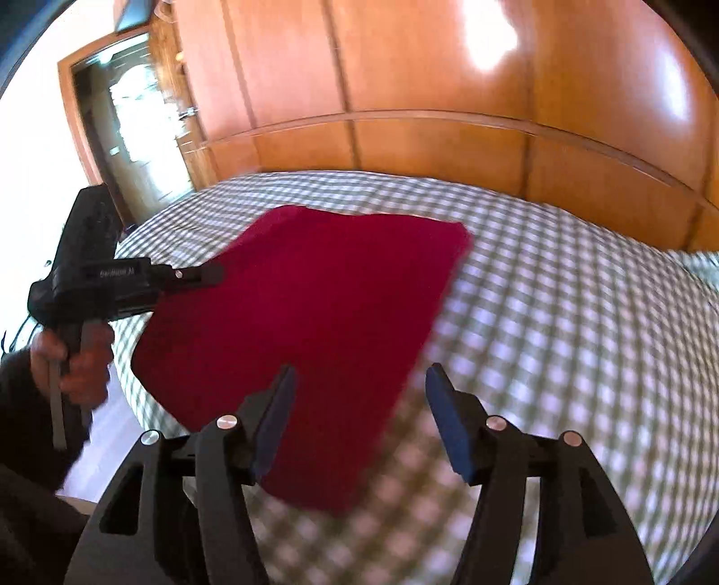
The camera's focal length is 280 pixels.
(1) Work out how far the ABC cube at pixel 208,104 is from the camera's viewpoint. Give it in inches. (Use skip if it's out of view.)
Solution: skip
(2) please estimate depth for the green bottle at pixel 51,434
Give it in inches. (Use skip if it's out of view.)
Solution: skip
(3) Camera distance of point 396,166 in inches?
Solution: 21.1
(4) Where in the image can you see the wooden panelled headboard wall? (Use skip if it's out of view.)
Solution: 450,144
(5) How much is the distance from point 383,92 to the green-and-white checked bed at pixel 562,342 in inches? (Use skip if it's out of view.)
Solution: 20.4
